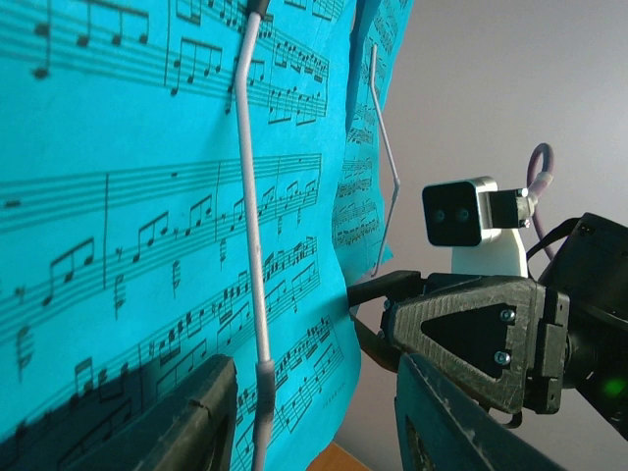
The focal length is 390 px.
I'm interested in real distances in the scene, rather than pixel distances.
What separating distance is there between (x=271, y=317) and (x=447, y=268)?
0.623 meters

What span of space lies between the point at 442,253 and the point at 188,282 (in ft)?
2.212

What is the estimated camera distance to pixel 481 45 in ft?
2.138

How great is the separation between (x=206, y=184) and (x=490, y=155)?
0.674 m

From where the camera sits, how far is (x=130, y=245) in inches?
3.03

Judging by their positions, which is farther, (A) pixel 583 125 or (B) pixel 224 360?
(A) pixel 583 125

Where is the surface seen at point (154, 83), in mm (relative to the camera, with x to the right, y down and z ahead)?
(-30, -30, 74)

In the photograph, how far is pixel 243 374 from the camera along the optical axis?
126 mm

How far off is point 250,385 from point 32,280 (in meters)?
0.084

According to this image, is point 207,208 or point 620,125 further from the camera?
point 620,125

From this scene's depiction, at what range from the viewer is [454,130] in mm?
686

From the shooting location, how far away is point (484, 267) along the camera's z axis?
23.3 cm

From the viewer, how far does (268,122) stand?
12.0 cm

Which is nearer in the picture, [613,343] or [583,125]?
[613,343]

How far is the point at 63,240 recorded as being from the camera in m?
0.064

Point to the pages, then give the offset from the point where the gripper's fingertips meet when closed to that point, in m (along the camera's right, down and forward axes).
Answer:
(118, 245), offset (-0.039, -0.033, -0.021)

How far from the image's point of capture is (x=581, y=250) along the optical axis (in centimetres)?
24.8

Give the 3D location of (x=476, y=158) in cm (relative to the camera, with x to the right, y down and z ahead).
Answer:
(29.2, -13.8, 67.5)
